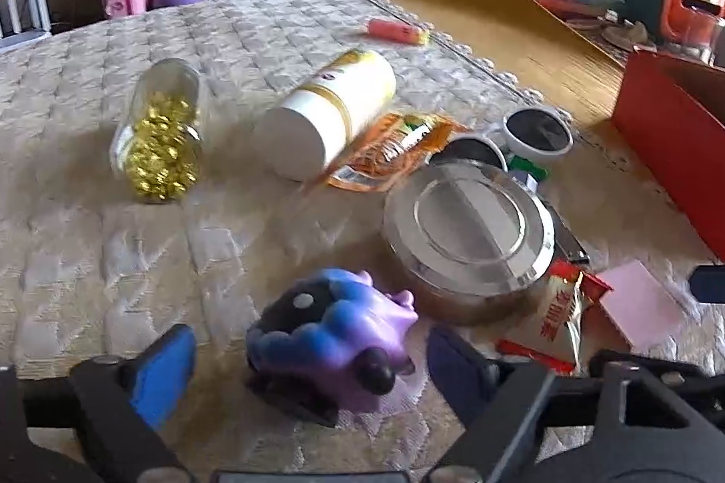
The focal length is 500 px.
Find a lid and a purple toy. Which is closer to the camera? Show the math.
Lid: pixel (461, 225), depth ≈ 20.6 cm
Purple toy: pixel (324, 348), depth ≈ 13.7 cm
Depths: 13.7 < 20.6
Closer to the camera: purple toy
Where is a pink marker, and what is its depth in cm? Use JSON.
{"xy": [391, 30], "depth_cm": 46.3}
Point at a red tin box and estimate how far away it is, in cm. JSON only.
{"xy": [683, 111], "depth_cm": 25.7}
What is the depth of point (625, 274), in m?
0.203
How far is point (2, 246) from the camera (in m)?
0.234
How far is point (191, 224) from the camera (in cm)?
24.9
